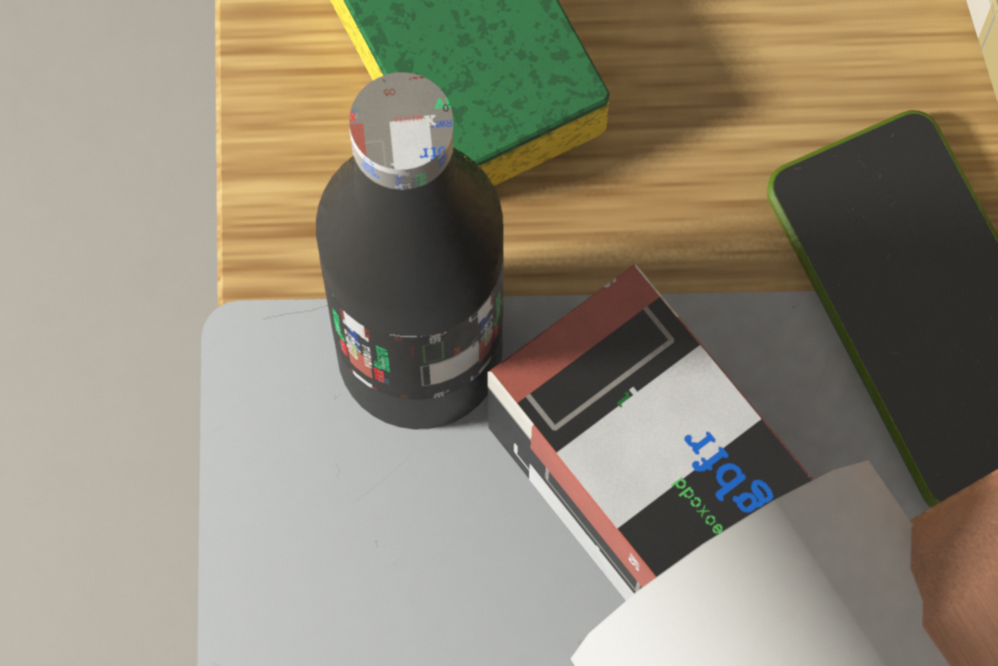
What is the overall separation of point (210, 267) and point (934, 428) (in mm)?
1008

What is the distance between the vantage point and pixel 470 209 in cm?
93.1

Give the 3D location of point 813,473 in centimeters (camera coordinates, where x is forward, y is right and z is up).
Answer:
(107.7, 11.2, -5.0)

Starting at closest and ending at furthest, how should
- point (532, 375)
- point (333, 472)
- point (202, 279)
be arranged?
point (532, 375) < point (333, 472) < point (202, 279)

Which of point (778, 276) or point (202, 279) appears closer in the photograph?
point (778, 276)

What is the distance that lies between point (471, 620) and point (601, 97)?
0.19m

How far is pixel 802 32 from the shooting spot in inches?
44.39

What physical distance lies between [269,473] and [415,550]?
0.06 metres

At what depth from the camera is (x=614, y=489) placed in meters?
1.00

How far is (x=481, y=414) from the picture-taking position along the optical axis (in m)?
1.08

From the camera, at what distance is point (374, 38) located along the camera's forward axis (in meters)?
1.09

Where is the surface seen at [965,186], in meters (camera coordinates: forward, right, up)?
(1.101, 0.170, 0.053)

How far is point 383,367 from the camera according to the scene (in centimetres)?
101.2

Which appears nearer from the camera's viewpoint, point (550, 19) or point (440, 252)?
point (440, 252)

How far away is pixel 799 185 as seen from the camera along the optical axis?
3.611 ft

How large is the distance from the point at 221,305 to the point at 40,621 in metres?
0.89

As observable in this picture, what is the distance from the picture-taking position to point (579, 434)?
3.298 feet
